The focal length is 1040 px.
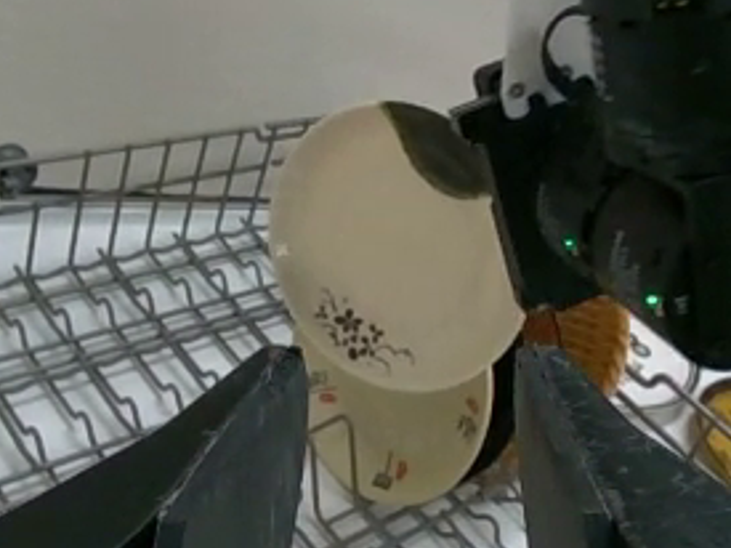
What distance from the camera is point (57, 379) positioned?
0.61 metres

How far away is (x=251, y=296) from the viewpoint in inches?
28.39

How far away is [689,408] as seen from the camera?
0.76 meters

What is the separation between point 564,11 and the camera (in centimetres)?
33.6

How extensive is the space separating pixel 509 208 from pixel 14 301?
0.38 meters

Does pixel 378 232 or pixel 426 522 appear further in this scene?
pixel 426 522

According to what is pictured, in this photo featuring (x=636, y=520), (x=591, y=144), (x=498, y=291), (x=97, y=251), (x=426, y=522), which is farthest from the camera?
(x=97, y=251)

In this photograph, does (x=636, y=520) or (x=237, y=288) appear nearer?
(x=636, y=520)

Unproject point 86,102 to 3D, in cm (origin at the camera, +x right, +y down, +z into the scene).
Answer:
(-19.1, -11.8, 72.9)

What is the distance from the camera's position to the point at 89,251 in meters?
0.71

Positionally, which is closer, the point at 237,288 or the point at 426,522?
the point at 426,522

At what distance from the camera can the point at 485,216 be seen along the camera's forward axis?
50.6 cm

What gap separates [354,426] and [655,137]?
0.34 metres

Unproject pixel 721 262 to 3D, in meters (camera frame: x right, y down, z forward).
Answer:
(0.099, -0.003, 0.283)

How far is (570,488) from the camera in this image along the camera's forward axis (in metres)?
0.09

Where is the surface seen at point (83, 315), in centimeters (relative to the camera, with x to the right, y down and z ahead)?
(-17.3, 2.5, 65.9)

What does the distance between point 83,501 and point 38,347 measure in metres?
0.56

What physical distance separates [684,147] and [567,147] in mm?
77

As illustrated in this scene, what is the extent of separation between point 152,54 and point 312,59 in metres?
0.12

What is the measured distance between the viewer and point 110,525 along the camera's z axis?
85 millimetres

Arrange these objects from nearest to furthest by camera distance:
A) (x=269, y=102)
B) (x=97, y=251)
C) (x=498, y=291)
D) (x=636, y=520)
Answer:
1. (x=636, y=520)
2. (x=498, y=291)
3. (x=97, y=251)
4. (x=269, y=102)

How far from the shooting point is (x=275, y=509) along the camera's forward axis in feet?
0.42

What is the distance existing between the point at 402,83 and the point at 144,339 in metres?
0.29
